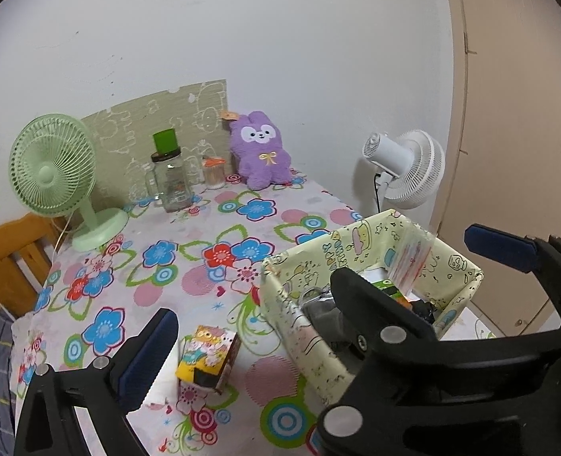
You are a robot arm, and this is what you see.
Of the point at <226, 445> and the point at <263, 120>, the camera is farther from the point at <263, 120>.
Judging by eye, the point at <352, 92> is 71.6 cm from the camera.
Along the camera's viewing axis, the point at <111, 258> is 40.7 cm out.
